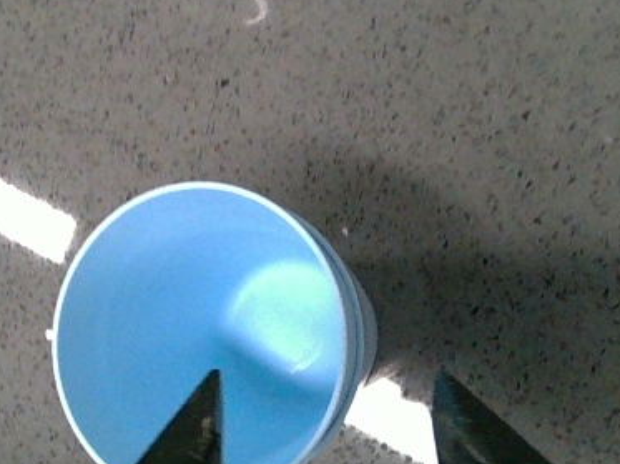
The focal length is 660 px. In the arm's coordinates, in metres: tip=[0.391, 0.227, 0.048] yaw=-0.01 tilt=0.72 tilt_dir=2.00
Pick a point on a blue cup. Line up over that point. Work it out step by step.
Blue cup: at (135, 318)
Where the gripper would land: (423, 349)
Error right in the picture ≈ -0.077 m
Error up in the picture ≈ 0.009 m
Picture right, in the arm's axes = (cos(yaw), sin(yaw)) = (cos(-0.01), sin(-0.01)) = (1.000, -0.010)
Picture up, in the arm's axes = (-sin(yaw), cos(yaw)) = (0.010, 1.000)
Move = error right · picture right + error up · picture up = -0.077 · (1.000, -0.010) + 0.009 · (0.010, 1.000) = (-0.077, 0.010) m
Target = tip + move = (0.391, 0.227) + (-0.077, 0.010) = (0.314, 0.237) m
Distance to move = √((-0.077)² + 0.010²) = 0.078 m
Already lined up (within 0.02 m)? 0.078 ≥ 0.02, so no
